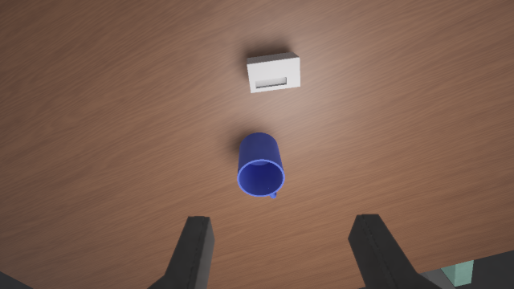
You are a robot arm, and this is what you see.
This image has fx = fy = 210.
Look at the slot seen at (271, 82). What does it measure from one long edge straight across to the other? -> 1.1cm
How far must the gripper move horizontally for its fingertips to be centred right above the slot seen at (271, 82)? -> 1.7cm
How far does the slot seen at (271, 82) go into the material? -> 0.9cm
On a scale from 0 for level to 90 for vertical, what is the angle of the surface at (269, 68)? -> 0°
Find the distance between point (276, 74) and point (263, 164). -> 20.3cm
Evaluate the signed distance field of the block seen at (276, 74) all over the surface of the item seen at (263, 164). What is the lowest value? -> 9.6cm
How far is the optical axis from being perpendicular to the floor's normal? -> 60°
